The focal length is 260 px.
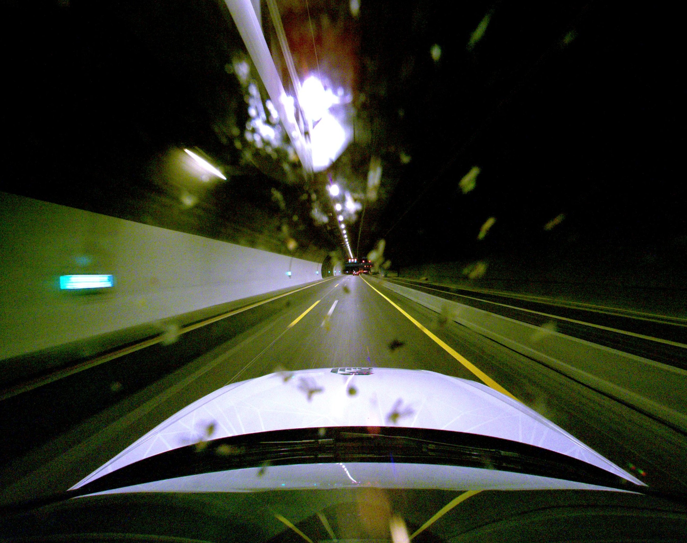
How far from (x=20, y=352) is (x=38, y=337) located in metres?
0.39

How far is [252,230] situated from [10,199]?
409 inches

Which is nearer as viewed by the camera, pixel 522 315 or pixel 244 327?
pixel 244 327

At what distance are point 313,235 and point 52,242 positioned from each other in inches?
961

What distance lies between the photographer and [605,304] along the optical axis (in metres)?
9.56

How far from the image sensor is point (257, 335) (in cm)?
631

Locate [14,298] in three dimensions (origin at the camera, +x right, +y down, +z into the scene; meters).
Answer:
(-6.38, 0.53, 4.91)

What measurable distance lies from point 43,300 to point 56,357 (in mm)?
1646

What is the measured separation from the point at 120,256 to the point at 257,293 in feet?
32.5

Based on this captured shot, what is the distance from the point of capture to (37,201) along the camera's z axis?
5.09m

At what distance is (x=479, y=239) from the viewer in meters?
19.9

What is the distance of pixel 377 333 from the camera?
246 inches

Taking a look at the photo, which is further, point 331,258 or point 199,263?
point 331,258

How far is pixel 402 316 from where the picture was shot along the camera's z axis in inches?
330

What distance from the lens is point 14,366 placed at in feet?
13.6

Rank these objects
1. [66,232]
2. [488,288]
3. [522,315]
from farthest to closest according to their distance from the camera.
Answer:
[488,288], [522,315], [66,232]

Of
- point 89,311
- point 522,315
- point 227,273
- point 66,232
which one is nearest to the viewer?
point 66,232

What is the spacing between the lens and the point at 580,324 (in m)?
6.71

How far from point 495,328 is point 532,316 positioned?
3.72 m

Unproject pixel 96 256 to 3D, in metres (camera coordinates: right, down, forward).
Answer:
(-6.37, -0.34, 6.49)

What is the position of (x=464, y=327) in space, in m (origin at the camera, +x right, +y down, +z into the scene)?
(3.01, 1.47, 6.64)

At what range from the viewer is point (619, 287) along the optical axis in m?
9.92

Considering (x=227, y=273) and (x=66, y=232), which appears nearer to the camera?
(x=66, y=232)
